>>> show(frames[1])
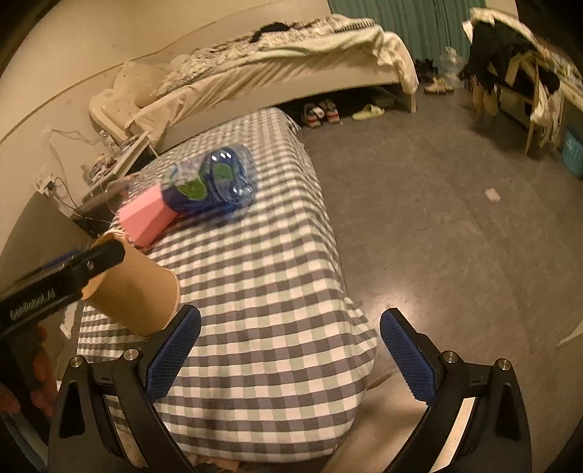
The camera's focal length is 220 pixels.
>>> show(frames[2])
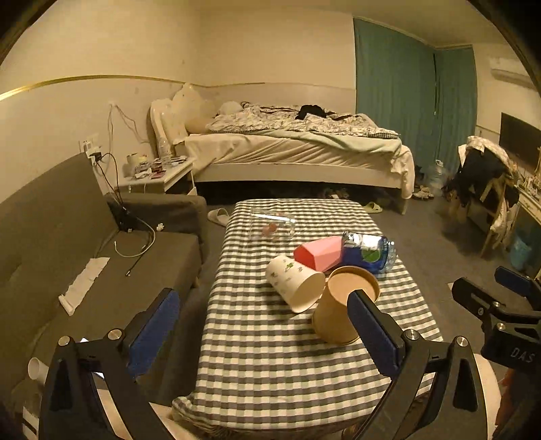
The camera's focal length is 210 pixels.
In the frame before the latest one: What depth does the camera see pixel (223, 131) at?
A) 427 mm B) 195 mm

A

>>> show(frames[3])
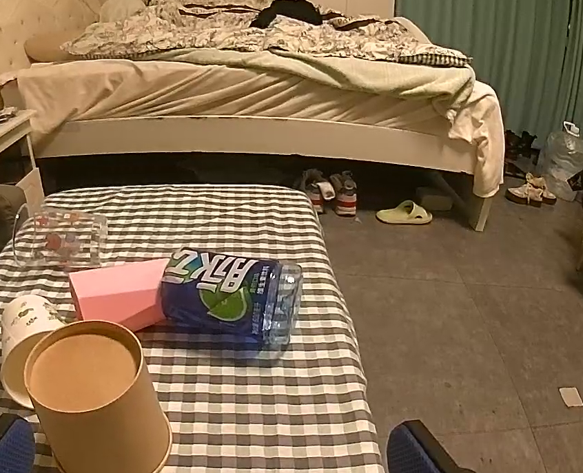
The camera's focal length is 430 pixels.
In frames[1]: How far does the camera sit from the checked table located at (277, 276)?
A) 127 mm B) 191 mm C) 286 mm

B

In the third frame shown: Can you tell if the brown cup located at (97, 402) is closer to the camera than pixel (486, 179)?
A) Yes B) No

A

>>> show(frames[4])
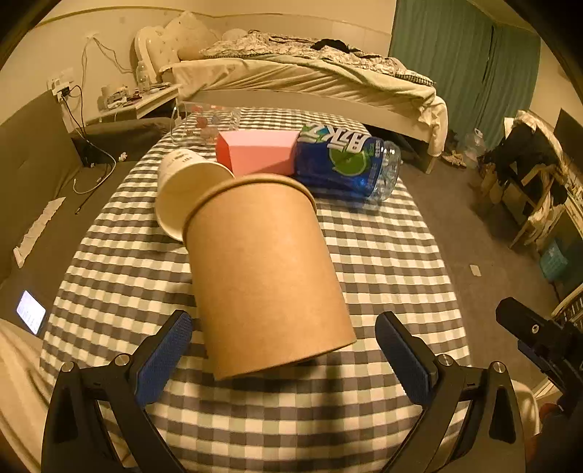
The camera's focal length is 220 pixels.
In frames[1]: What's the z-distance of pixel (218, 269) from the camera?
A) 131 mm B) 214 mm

B

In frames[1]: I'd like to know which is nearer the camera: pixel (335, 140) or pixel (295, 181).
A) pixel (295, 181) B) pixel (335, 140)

A

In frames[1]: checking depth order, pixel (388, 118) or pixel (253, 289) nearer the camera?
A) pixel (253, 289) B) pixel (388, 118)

A

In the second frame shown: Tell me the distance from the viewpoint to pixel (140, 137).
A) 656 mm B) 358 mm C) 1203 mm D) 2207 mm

C

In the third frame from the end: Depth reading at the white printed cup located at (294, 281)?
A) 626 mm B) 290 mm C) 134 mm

B

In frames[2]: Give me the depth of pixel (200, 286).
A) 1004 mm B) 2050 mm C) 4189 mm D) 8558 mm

A

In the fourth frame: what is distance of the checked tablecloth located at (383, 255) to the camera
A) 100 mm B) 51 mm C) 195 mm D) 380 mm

C

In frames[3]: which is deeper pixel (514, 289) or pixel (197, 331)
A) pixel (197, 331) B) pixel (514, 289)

B

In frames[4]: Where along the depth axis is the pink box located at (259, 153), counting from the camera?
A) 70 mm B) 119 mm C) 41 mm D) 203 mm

D

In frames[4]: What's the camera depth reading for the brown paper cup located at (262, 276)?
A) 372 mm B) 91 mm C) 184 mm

B

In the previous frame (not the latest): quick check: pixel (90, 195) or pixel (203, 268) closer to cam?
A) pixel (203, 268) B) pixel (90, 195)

A

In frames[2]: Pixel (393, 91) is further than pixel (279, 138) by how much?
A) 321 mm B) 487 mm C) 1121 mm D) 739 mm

D

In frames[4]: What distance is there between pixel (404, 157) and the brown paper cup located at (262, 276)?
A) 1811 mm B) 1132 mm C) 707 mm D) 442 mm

A

